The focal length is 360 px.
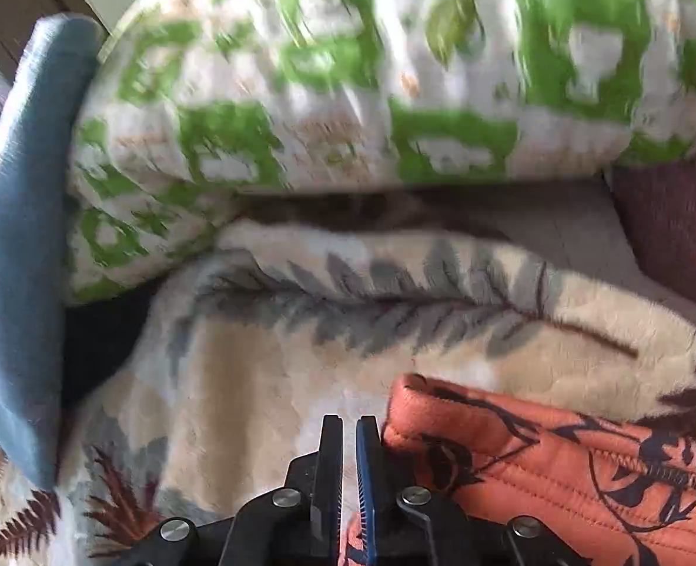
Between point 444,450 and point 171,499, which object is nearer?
point 444,450

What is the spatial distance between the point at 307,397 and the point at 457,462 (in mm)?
77

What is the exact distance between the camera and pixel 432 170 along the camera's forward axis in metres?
0.12

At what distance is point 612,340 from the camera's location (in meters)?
0.10

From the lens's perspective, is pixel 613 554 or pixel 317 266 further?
pixel 317 266

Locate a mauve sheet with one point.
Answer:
[691, 222]

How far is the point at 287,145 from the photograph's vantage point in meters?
0.12

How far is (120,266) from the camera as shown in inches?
7.36

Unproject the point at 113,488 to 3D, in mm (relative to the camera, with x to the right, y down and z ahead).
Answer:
(-141, 116, 156)

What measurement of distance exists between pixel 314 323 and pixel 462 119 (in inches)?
4.31

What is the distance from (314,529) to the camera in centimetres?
6.5

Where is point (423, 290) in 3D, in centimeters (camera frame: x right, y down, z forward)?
(3.1, 0.3, 14.5)

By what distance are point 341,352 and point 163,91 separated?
13.5 centimetres

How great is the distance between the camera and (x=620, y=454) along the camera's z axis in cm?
8.3

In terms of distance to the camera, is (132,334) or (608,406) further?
(132,334)

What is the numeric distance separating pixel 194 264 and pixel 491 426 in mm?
178

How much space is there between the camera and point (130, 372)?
201 mm

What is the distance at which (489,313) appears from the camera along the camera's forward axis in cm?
13.3
